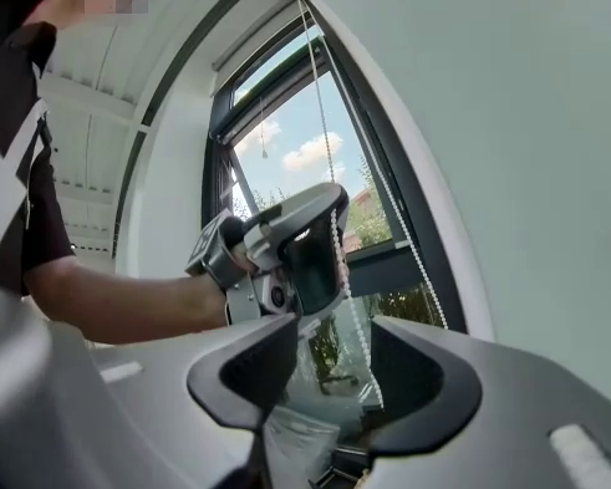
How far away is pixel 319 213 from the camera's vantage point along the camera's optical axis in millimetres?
162

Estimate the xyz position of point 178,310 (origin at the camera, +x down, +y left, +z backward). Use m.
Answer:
(0.072, 0.137, -0.186)

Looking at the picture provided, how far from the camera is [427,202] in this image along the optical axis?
0.830 ft

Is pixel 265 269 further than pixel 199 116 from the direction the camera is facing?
No

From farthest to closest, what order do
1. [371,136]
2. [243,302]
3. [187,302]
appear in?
[371,136], [187,302], [243,302]

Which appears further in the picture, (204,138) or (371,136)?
(204,138)

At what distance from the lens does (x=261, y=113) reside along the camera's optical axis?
2.387ft

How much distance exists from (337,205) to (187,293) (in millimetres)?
181

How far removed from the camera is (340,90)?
408 millimetres

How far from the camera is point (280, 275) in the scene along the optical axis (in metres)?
0.184

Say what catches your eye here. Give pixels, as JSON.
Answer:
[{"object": "bead chain", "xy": [361, 335]}]

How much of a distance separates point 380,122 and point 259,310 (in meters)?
0.384

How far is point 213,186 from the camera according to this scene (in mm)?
779

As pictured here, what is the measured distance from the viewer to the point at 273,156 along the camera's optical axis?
763 millimetres

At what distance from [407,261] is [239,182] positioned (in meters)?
0.847

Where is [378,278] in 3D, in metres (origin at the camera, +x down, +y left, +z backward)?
(0.070, -0.146, -0.359)

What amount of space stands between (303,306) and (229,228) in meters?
0.105

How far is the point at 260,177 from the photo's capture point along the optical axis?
80.7cm
